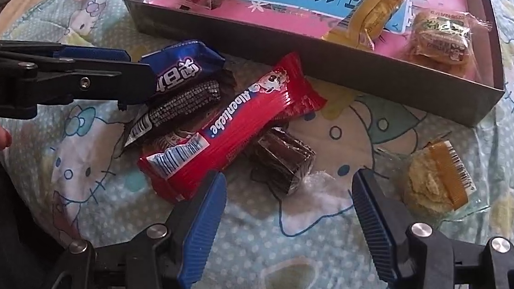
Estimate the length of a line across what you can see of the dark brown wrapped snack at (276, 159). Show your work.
Actual size ≈ 3.2 cm
Endpoints: (253, 142), (303, 179)
Size in pixels = √((303 - 253)² + (179 - 142)²) = 62 px
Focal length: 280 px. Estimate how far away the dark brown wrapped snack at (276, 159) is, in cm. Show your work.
Distance from the camera = focal length · actual size / size in pixels = 280 · 3.2 / 62 = 14.5 cm
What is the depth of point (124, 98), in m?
0.121
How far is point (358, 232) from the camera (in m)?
0.132
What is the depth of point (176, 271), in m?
0.063
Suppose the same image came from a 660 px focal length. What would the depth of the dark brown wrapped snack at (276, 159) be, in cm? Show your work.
Distance from the camera = focal length · actual size / size in pixels = 660 · 3.2 / 62 = 34.1 cm
